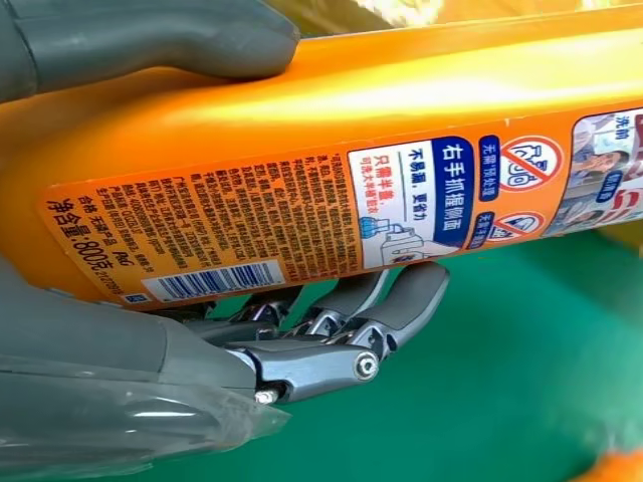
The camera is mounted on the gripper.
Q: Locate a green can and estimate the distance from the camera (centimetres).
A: This image doesn't seem to have a green can in it.
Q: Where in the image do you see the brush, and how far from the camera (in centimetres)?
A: This image doesn't seem to have a brush in it.
